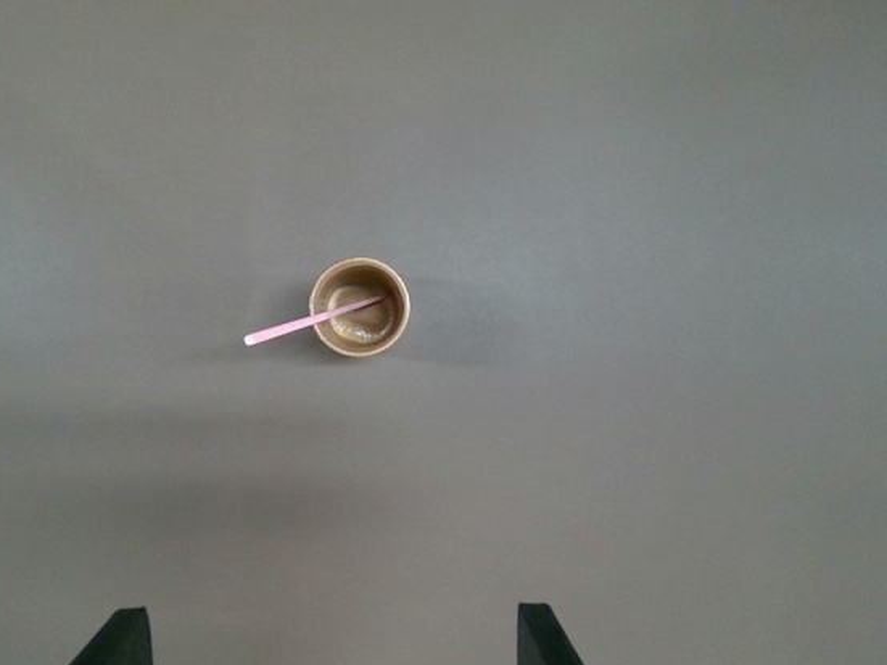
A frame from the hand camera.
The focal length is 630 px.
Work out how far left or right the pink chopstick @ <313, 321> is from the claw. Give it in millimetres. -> 37 millimeters left
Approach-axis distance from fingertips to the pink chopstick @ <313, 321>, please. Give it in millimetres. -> 356 millimeters
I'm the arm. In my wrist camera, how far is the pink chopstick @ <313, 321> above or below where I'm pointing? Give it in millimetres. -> 74 millimeters up
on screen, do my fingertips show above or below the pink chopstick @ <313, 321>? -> below
